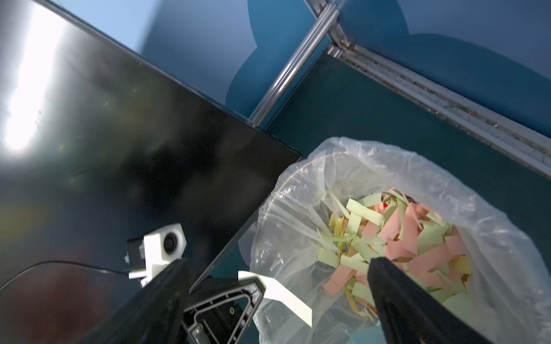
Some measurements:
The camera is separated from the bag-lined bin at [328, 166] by twenty-two centimetres.
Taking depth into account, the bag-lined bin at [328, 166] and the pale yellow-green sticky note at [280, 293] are thirteen centimetres apart.
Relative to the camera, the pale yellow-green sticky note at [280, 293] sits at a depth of eighteen centimetres.
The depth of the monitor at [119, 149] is twenty-two centimetres.
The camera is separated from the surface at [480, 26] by twenty-four centimetres.
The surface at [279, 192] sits twenty-five centimetres from the camera.
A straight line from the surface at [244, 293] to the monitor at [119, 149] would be twenty centimetres long.
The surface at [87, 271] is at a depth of thirty-one centimetres.
